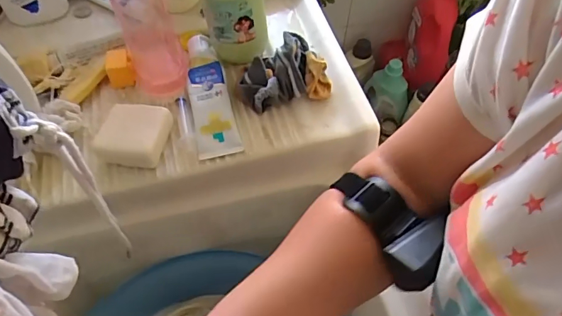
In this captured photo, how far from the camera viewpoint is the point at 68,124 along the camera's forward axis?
1.502 feet

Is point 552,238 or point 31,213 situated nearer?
point 552,238

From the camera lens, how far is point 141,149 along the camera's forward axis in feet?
1.447

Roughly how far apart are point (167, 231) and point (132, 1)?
0.304m

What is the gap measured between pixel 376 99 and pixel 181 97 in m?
1.270

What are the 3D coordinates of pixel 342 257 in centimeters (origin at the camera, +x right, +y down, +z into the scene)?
(4.6, 7.4, 32.2)

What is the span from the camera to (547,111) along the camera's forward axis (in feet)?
0.698

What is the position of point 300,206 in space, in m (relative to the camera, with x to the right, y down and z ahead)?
(0.023, 0.059, 0.527)

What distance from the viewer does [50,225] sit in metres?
0.443

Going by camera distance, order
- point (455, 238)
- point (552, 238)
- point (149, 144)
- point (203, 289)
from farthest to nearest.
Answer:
point (203, 289) → point (149, 144) → point (455, 238) → point (552, 238)

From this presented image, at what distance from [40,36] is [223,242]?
0.346 metres

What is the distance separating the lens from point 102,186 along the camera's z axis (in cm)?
43.7

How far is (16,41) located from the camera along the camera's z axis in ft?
1.762

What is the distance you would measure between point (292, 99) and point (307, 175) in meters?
0.089

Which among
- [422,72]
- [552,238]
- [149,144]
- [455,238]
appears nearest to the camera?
[552,238]

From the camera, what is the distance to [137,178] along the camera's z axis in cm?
44.8

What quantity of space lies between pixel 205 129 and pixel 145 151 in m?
0.066

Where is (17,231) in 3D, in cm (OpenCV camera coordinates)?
(-15.9, 4.4, 25.9)

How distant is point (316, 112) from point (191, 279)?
271mm

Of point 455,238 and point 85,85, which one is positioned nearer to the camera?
point 455,238

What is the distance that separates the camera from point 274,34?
0.619 metres

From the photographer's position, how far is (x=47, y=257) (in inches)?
11.58

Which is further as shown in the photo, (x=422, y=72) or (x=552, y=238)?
(x=422, y=72)
